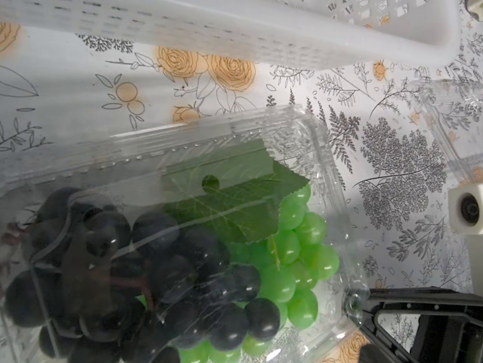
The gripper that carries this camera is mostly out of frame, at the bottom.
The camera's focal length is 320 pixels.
Q1. Which side of the fingers is the container @ x=140, y=170 on, and how far over? Roughly is fine. Use a full sentence.
A1. For the fingers to line up with the container @ x=140, y=170, the hand should shift 8 centimeters to the left.

Q2. What's the sideways correction so the jaws line up with the leaf @ x=12, y=86? Roughly is fine. Use a full sentence.
A2. The side offset from the fingertips to the leaf @ x=12, y=86 works out to 13 centimeters to the left.

Q3. How far in front of the tool tip does the container @ x=140, y=170 sit along the approach axis, ignoring sideways offset? Roughly is fine. Use a full sentence.
A3. The container @ x=140, y=170 lies ahead of the gripper tips, along the gripper axis, by 11 centimeters.

